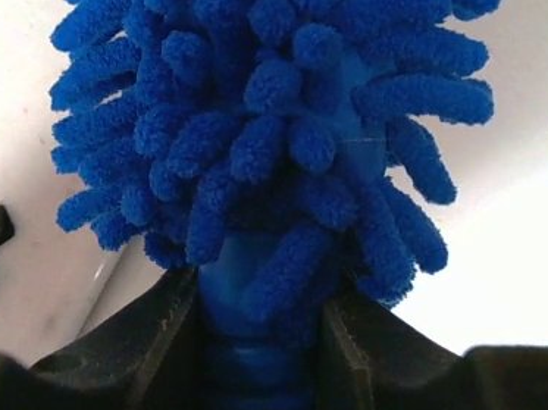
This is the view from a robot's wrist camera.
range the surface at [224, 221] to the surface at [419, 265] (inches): 1.7
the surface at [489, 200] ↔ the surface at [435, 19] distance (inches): 7.2
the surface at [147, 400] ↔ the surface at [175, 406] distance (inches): 0.9
